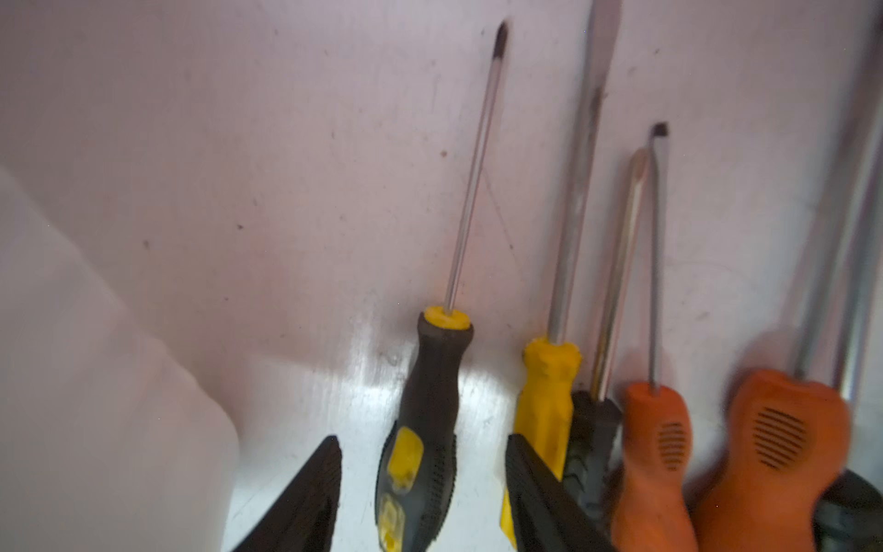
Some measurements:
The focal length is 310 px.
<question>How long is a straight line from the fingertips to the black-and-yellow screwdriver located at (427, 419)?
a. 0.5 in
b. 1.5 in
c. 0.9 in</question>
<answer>a. 0.5 in</answer>
